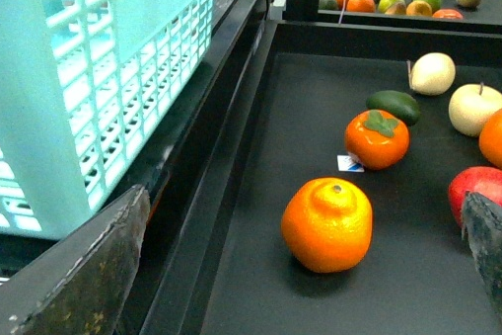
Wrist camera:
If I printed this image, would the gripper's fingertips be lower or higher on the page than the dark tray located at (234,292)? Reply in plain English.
In the image, the gripper's fingertips appear higher than the dark tray located at (234,292).
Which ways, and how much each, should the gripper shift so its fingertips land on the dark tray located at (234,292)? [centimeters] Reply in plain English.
4.6 centimeters to the left, 29.5 centimeters down and 18.9 centimeters forward.
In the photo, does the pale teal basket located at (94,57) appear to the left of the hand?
Yes
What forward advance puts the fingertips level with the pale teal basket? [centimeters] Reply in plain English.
About 12.7 centimeters.
